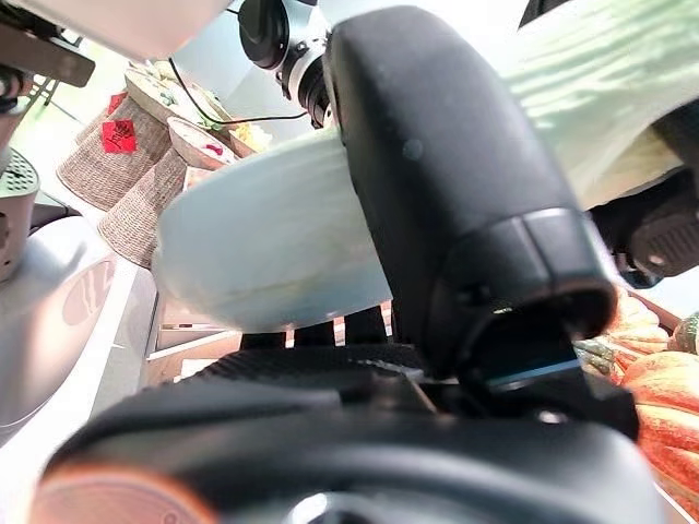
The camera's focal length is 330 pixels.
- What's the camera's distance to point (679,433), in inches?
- Estimated at 11.3 inches.
